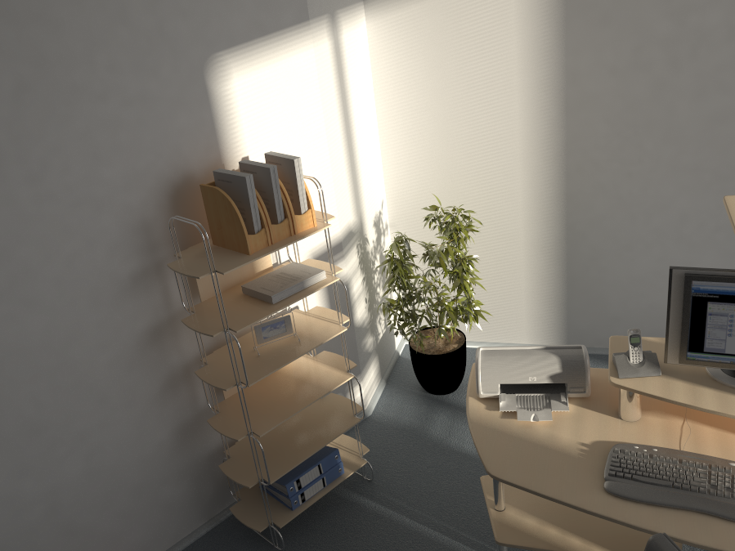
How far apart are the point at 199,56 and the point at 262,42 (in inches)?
12.7

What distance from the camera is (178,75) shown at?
284cm

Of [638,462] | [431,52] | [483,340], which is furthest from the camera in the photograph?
[483,340]

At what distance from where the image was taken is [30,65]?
96.3 inches

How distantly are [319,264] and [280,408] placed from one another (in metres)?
0.66

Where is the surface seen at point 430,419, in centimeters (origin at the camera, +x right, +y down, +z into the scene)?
(35, 80, 400)

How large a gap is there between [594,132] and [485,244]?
902 millimetres

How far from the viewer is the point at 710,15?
3467 mm

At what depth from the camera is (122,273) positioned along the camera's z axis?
2.85 m

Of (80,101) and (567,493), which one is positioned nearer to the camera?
(567,493)

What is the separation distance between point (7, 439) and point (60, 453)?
0.74ft

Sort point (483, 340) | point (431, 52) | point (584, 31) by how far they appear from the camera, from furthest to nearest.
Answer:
point (483, 340) → point (431, 52) → point (584, 31)

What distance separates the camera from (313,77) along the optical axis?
3329mm

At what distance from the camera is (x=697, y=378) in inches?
101

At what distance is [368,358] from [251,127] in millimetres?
1577

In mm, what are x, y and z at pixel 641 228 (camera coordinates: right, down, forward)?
(1517, -261, 4016)

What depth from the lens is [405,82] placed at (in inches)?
160

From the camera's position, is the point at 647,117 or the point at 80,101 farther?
the point at 647,117

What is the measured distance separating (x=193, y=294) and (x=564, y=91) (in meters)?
2.19

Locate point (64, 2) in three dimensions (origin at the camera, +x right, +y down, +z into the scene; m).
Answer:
(-1.04, -0.94, 2.48)

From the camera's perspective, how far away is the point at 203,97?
295 centimetres

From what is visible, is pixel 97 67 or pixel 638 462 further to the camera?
pixel 97 67

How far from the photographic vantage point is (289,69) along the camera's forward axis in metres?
3.22
